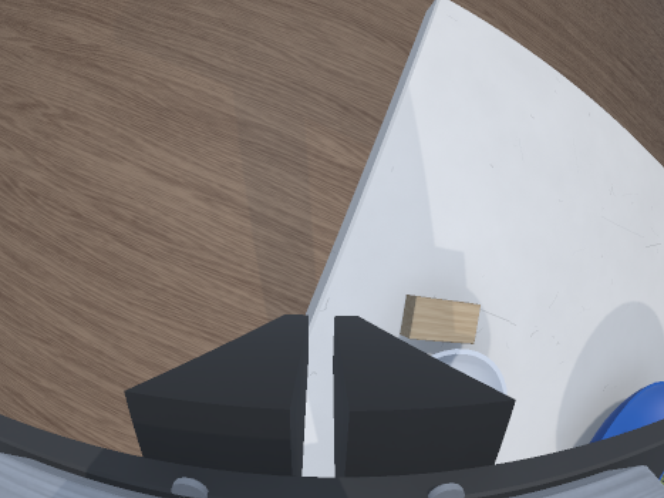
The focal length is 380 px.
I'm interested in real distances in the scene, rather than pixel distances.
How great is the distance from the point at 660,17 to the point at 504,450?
8.454ft

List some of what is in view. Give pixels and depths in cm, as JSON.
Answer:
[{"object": "block", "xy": [440, 320], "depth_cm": 21.0}]

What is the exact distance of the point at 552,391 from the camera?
0.246 metres

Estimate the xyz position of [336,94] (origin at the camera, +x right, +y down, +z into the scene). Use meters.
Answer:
(0.011, -0.396, 0.925)

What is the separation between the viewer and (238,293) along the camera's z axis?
0.863m

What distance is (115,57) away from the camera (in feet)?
2.663

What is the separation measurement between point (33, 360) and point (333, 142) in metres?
0.970

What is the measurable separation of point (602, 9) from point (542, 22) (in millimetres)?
533

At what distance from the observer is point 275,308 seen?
0.879m

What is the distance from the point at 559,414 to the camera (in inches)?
9.73

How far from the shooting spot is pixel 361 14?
0.949 m

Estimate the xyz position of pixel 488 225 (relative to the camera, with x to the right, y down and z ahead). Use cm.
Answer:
(10.3, -1.5, 23.7)

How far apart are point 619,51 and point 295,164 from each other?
154.6 cm

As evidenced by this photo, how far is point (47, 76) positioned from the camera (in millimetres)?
769

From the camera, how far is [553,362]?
24.6 cm
